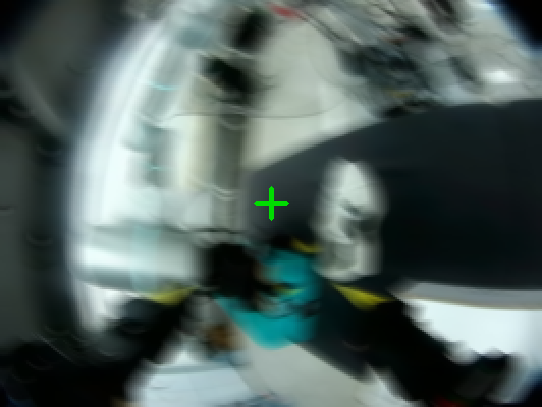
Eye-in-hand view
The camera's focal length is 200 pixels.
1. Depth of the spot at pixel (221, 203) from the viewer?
3.36 m
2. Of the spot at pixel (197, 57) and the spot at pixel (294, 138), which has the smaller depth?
the spot at pixel (294, 138)
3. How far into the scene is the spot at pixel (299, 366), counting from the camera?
1.51 m
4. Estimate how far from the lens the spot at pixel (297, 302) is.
0.54 m
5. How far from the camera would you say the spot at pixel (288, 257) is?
0.60 m
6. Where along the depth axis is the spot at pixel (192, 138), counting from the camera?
3.10 m
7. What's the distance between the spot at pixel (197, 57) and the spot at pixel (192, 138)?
1.98 m
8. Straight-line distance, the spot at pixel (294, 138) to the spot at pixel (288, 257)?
1.69 m
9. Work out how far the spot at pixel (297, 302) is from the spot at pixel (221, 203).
2.98 m
